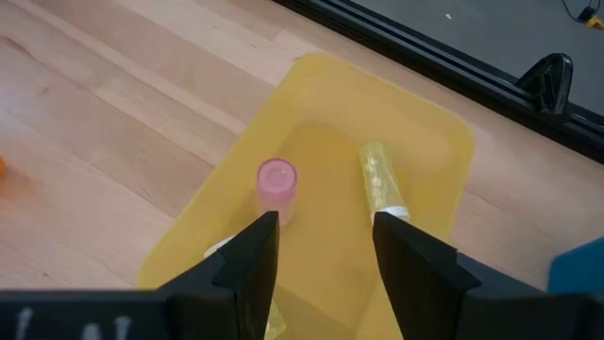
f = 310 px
### Given the gripper's current pointing direction, how far ahead of the fingertips is the yellow bin seen at (443, 152)? (in cm) Return JSON.
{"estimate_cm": 14.9}

### By how much should the gripper move forward to bring its tips level with the pink bottle seen at (276, 179)? (in cm) Return JSON.
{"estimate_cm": 6.2}

### I need the approach-axis distance from the fingertips to the pale bottle seen at (382, 181). (in cm) Return JSON.
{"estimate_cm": 11.7}

### how far sideways is the pale bottle seen at (382, 181) from the tool tip
(in cm) Return JSON. Positive means right.
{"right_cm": 5.0}

### Estimate how far the pink bottle seen at (276, 179) sits to the left or right of the gripper tips. (in cm) Return JSON. Use signs: + is right.
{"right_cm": -2.4}

### distance left right from fingers to the yellow bin seen at (443, 152)? (in cm) Return JSON. Count right as positive.
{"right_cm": 10.8}

